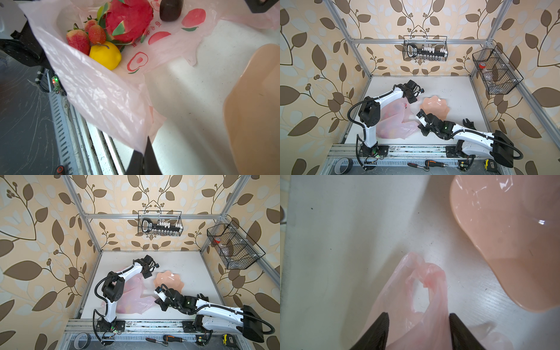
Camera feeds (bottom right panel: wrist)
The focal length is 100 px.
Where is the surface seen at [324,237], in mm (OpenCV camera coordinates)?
(-201, -49, 209)

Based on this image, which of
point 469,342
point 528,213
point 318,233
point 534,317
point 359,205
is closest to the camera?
point 469,342

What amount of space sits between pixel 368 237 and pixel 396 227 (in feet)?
0.193

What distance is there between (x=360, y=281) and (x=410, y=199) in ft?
0.567

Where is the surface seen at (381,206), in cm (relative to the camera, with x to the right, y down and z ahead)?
(-6.7, -8.9, 17.0)

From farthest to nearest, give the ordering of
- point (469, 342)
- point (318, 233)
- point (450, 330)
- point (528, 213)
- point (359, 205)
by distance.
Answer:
point (318, 233) → point (359, 205) → point (528, 213) → point (450, 330) → point (469, 342)

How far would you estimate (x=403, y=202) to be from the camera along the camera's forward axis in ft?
0.523

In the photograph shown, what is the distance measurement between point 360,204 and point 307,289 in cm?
24.3

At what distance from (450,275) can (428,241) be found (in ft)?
0.202

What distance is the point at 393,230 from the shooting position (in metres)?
0.170

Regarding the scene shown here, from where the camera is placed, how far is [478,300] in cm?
15.6

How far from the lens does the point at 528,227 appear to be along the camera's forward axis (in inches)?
4.79

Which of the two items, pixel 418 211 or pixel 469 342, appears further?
pixel 418 211

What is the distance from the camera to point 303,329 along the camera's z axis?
0.268 meters

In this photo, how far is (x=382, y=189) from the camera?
0.541 ft

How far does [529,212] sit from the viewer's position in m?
0.120

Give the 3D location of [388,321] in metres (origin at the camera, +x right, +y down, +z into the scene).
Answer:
(-0.032, 0.056, 0.101)

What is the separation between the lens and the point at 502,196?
12.1 centimetres

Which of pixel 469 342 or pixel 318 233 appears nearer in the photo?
pixel 469 342

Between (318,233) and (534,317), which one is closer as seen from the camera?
(534,317)

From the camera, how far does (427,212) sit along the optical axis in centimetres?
15.3

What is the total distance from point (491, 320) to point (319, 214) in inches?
14.43

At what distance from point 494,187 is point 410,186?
0.369 ft
